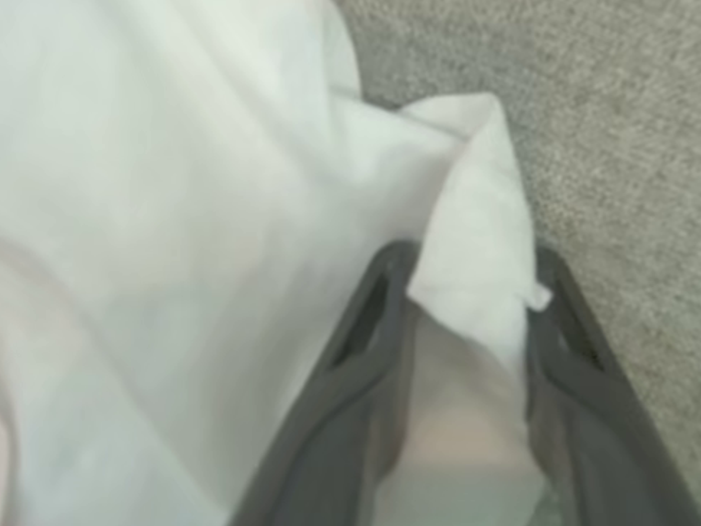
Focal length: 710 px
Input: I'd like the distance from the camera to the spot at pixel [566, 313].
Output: Approximately 83 millimeters.
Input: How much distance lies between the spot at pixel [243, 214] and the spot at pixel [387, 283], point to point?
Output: Approximately 22 millimeters.
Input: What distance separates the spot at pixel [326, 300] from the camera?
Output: Approximately 98 millimeters.
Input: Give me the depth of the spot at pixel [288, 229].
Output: Approximately 96 millimeters.
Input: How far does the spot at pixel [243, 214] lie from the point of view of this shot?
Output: Approximately 96 millimeters.
